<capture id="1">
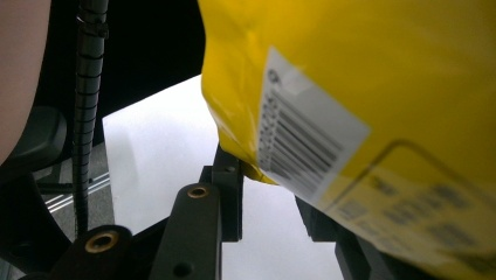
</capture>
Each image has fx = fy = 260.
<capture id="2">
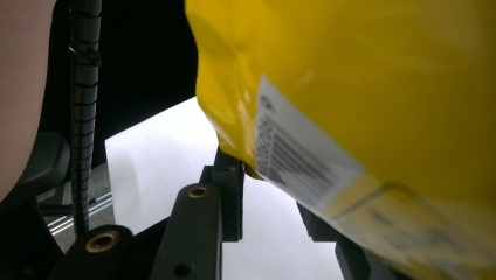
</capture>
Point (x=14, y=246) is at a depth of 27 centimetres.
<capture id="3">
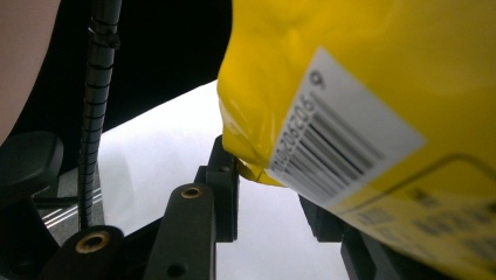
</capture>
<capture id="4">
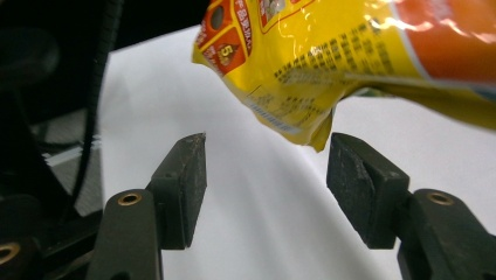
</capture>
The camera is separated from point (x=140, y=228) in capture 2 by 26 centimetres.
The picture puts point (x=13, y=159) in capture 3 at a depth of 25 centimetres.
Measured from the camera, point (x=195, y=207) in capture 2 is 7 centimetres away.
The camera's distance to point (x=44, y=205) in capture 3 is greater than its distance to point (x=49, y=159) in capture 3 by 90 centimetres.
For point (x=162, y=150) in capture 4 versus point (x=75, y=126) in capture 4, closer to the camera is point (x=162, y=150) in capture 4.
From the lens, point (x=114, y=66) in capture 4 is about 34 centimetres away.
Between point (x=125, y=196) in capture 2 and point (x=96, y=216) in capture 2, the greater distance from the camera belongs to point (x=96, y=216) in capture 2.
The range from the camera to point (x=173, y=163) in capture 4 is 8 centimetres.
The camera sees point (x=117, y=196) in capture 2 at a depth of 29 centimetres.
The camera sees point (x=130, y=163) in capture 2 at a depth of 33 centimetres.
